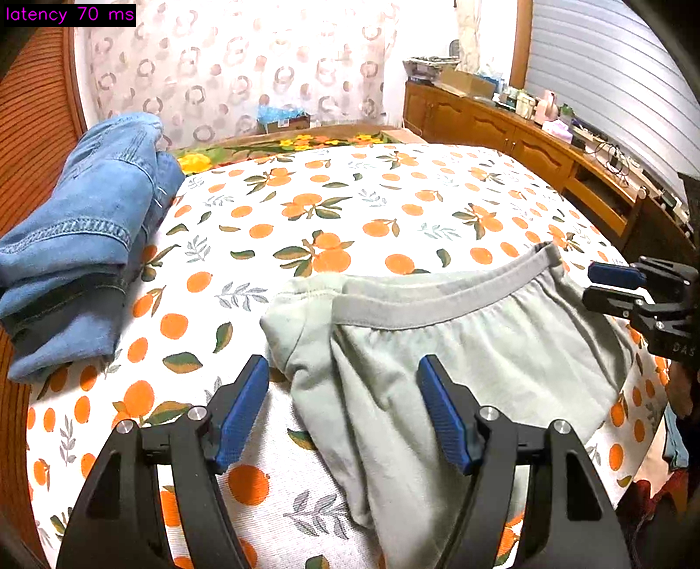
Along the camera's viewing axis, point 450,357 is 0.13 meters out.
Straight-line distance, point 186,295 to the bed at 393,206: 0.19 meters.
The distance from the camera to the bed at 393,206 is 0.24 meters.
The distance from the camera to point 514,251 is 0.20 meters.
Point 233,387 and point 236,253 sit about 0.12 meters from each other.
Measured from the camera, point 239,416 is 0.08 meters away.
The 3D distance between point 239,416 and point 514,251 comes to 0.24 meters.
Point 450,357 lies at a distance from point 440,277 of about 0.06 meters.
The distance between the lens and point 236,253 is 0.19 meters.
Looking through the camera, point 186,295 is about 0.16 meters away.
